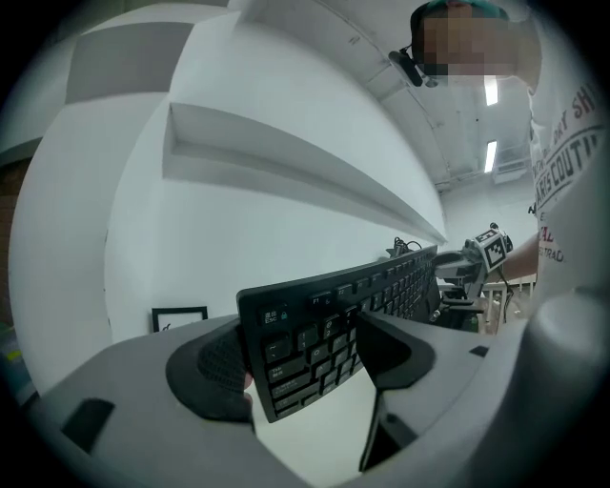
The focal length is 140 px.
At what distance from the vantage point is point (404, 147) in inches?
49.37

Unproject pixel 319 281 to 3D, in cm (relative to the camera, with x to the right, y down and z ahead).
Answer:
(1.0, 2.7, 9.5)

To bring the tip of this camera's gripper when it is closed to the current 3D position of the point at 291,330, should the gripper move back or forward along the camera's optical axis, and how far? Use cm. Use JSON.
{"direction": "back", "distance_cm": 2.6}

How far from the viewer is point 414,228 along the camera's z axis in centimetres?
145.6

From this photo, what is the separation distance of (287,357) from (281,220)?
47.0 cm

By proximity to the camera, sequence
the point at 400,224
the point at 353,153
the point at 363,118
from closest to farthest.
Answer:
the point at 353,153
the point at 363,118
the point at 400,224

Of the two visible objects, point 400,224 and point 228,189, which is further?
point 400,224

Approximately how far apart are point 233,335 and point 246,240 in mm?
401

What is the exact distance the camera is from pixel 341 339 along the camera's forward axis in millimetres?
100

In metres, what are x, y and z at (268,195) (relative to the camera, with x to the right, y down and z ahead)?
(-0.135, -0.170, 0.501)

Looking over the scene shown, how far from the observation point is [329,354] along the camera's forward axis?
0.318 feet

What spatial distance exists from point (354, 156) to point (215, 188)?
0.561m

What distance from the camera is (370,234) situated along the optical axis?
84.1 centimetres

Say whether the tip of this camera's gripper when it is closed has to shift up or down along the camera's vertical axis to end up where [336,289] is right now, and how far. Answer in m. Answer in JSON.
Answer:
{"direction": "up", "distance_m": 0.020}

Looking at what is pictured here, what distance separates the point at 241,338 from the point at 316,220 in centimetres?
56.7

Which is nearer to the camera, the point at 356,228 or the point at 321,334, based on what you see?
the point at 321,334

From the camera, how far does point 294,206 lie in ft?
1.838

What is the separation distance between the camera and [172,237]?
1.035ft

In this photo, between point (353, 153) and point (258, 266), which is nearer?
point (258, 266)

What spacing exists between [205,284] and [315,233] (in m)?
0.439

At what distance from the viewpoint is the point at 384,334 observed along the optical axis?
6.9cm

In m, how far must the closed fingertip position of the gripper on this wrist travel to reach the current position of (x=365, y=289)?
0.044

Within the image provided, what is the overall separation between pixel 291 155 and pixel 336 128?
9.98 inches

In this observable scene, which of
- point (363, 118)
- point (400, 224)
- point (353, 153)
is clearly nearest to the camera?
point (353, 153)

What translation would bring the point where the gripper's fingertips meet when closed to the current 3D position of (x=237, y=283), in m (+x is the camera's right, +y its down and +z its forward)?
(-0.212, 0.071, 0.292)

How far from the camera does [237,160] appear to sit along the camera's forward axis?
1.458 ft

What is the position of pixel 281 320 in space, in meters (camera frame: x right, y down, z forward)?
(-0.015, 0.049, 0.082)
